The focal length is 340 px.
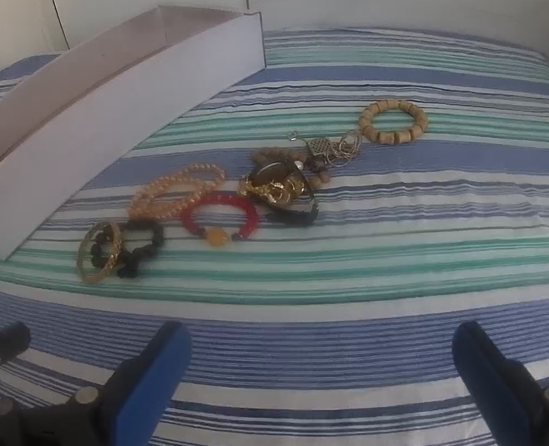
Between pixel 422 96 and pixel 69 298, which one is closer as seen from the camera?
pixel 69 298

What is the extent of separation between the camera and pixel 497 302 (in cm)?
22.5

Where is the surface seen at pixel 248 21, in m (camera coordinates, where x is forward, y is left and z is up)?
(0.441, 0.047, 0.294)

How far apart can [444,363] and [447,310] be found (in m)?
0.044

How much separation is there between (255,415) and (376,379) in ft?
0.287

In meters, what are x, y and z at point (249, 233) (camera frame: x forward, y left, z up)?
(0.310, 0.023, -0.009)

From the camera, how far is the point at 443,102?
0.408 m

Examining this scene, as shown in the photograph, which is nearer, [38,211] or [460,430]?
[460,430]

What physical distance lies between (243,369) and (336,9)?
0.661 m

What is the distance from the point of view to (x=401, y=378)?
0.676ft

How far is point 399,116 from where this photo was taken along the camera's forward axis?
391 mm

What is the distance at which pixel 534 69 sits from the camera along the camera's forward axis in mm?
469

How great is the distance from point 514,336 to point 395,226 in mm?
142

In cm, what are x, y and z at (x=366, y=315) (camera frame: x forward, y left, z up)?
(24.4, -6.8, -7.0)

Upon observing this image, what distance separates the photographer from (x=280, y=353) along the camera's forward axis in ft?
0.777

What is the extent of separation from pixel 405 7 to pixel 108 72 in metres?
0.621

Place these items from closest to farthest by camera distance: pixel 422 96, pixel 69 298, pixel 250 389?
pixel 250 389, pixel 69 298, pixel 422 96

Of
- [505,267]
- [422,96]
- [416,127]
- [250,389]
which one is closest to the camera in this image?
[250,389]

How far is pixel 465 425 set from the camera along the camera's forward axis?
0.563 ft

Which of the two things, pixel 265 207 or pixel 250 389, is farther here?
pixel 265 207

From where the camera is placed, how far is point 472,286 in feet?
0.784

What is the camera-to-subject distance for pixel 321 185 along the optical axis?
1.101ft

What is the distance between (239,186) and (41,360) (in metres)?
0.266
